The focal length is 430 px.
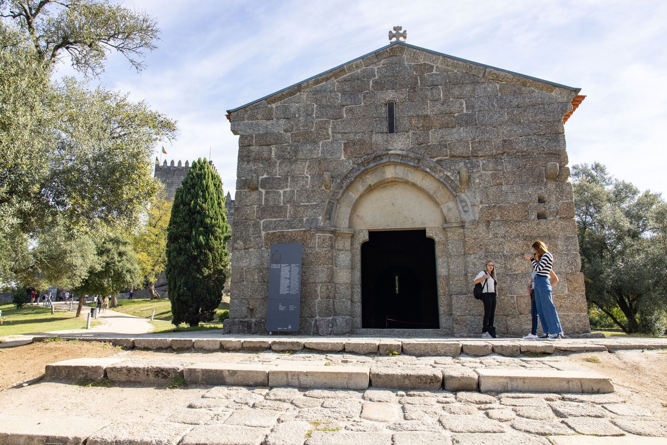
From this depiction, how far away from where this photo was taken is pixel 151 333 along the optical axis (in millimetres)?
10047

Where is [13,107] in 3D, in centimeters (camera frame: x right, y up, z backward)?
(-590, 213, -783)

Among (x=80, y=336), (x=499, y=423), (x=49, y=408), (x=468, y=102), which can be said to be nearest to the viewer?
(x=499, y=423)

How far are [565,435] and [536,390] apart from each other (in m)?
1.22

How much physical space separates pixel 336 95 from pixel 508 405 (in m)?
7.61

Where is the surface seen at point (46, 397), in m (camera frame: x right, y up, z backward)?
(-3.34, -2.03, -4.95)

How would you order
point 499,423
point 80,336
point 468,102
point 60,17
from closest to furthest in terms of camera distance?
point 499,423
point 80,336
point 468,102
point 60,17

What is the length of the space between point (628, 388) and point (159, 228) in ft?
109

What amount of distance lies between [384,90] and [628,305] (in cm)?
1494

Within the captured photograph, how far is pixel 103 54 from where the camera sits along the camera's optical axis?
12539mm

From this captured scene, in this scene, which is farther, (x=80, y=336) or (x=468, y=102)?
(x=468, y=102)

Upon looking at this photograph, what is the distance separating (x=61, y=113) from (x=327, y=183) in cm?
590

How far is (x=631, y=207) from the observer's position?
19234 millimetres

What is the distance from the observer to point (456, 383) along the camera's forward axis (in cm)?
483

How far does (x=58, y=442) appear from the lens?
365 centimetres

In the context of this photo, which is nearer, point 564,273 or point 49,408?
point 49,408

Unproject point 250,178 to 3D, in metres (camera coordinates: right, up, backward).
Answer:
(-1.89, 1.00, -9.67)

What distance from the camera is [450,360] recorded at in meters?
5.91

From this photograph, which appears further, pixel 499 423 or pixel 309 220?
pixel 309 220

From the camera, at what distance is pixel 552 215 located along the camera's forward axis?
28.7 feet

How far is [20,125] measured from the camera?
7809mm

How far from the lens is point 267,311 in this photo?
891 cm

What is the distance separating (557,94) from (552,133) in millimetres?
909
